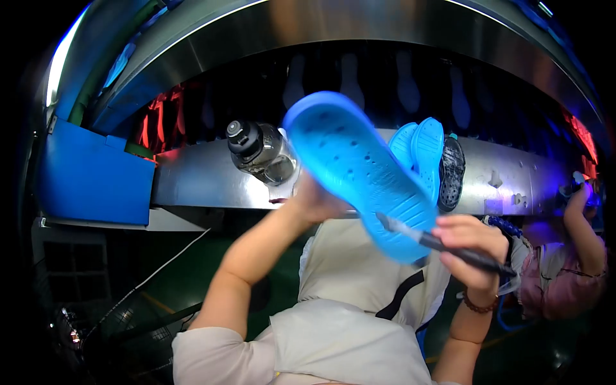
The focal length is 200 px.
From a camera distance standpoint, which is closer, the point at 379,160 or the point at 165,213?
the point at 379,160

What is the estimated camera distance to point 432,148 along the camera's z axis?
440mm

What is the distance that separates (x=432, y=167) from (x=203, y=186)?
707 mm

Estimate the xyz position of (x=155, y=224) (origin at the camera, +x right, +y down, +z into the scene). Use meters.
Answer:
(-0.729, 0.094, 0.664)

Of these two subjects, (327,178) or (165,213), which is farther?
(165,213)

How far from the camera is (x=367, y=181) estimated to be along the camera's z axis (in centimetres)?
21.0

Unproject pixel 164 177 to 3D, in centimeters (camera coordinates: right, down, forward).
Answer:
(-64.9, -10.7, 64.6)

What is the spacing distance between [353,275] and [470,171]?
44.9 centimetres

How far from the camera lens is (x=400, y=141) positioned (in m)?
0.476

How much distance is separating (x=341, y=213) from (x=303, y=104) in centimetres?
17.5

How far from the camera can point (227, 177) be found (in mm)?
590

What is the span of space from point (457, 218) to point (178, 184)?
0.829 m

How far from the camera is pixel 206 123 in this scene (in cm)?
68.2

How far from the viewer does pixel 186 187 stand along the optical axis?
61.2 cm

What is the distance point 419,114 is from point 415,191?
0.531m

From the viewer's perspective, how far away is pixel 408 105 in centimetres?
54.4

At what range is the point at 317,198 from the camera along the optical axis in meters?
0.276

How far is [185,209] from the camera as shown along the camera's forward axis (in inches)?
29.41

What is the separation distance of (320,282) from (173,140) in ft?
3.016

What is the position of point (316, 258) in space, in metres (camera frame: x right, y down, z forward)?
(-0.003, 0.140, 0.485)
